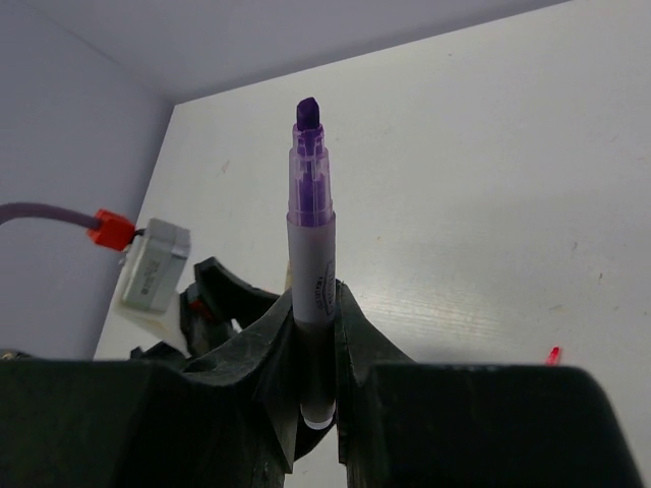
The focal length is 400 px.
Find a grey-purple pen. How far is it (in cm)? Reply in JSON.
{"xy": [310, 216], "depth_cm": 8.9}
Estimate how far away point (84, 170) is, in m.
0.800
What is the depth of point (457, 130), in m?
0.491
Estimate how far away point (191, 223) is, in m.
0.746
